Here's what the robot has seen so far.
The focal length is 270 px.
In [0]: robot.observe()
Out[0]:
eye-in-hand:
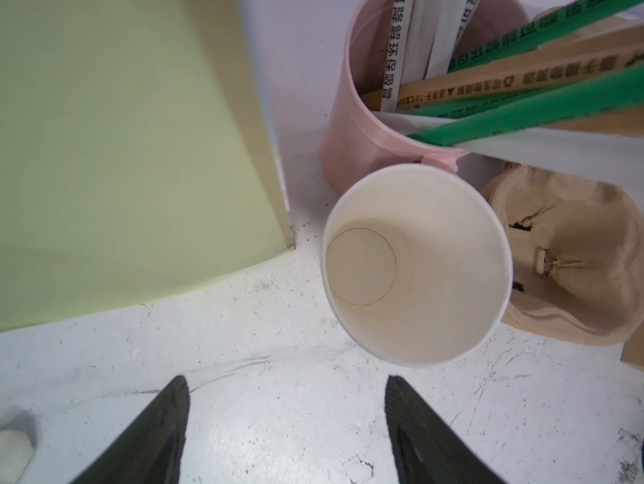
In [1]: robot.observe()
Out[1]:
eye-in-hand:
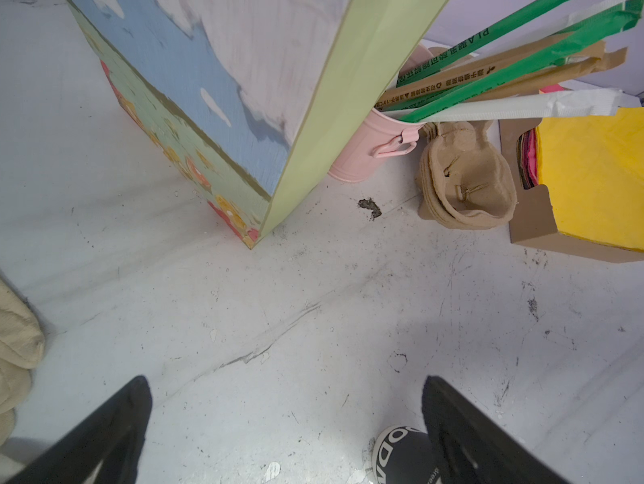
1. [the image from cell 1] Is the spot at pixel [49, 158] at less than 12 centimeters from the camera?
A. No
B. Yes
A.
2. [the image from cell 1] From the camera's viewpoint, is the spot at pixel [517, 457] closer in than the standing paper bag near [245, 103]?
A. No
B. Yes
B.
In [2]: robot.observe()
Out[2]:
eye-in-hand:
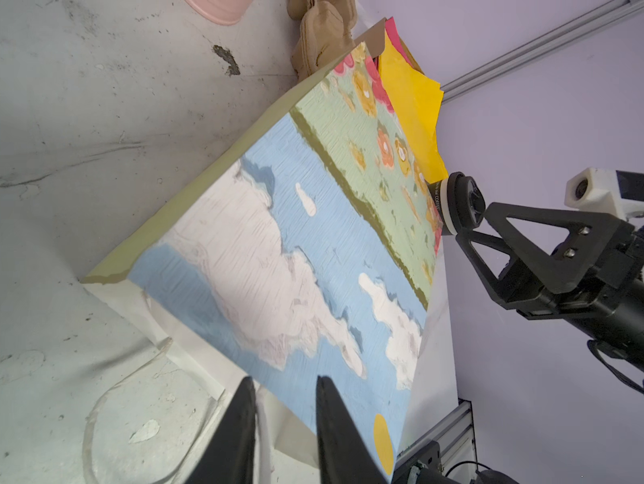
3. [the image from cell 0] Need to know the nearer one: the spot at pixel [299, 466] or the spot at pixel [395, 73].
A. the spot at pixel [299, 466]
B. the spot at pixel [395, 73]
B.
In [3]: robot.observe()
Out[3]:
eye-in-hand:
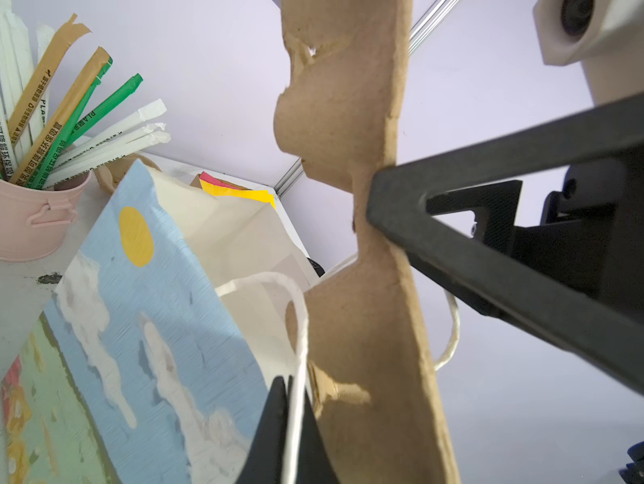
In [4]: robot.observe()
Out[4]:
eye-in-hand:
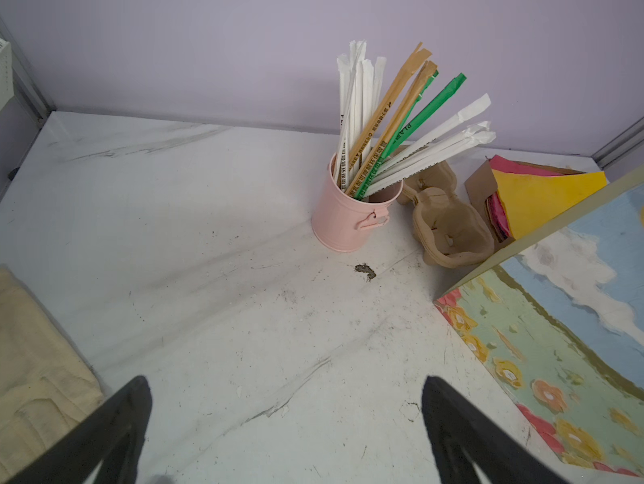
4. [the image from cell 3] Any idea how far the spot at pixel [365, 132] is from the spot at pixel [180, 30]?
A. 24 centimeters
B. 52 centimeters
B.
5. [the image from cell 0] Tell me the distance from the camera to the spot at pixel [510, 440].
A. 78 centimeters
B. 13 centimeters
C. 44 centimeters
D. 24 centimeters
D.
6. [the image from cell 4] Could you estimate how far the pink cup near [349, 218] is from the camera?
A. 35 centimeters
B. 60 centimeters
A.
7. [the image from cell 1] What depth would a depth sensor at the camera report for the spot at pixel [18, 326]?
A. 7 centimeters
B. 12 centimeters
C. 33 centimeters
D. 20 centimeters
D.
